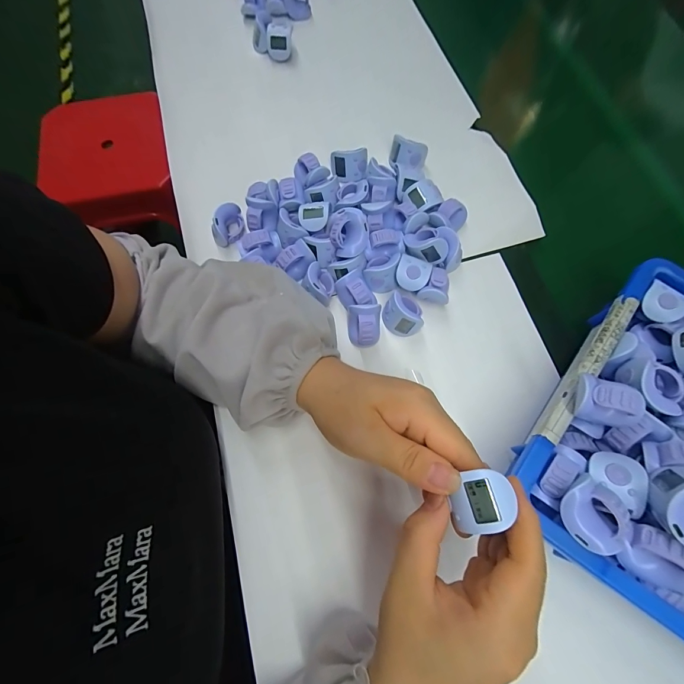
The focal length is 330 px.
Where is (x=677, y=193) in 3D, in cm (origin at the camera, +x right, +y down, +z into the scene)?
(123.8, -55.0, 123.5)

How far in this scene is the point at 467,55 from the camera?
1.051 m

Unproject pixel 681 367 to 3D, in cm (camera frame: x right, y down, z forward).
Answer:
(25.2, 1.9, 24.8)

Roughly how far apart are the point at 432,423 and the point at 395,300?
13.4cm

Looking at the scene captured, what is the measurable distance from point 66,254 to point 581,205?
192.0cm

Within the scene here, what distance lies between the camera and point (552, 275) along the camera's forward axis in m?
1.713

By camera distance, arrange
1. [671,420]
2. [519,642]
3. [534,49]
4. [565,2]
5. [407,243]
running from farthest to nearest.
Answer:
1. [534,49]
2. [565,2]
3. [407,243]
4. [671,420]
5. [519,642]

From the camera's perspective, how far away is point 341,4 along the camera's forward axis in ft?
1.655

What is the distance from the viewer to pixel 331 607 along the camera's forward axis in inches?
9.80

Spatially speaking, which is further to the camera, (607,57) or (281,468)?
(607,57)

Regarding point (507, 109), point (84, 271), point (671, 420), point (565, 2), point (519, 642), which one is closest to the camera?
point (519, 642)

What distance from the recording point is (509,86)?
1499 millimetres

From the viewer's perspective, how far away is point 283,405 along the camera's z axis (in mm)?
237

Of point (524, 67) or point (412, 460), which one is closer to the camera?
point (412, 460)

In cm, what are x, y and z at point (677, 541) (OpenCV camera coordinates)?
(19.5, 11.6, 19.4)

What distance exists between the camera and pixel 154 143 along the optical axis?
28.08 inches

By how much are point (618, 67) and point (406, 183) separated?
1.542 metres

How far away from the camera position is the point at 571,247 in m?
1.617

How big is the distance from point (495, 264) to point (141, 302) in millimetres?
328

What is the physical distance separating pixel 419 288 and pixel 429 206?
91 millimetres

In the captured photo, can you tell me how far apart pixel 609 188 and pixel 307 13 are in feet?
4.969

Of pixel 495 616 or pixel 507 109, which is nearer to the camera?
pixel 495 616

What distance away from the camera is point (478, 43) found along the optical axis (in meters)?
1.014
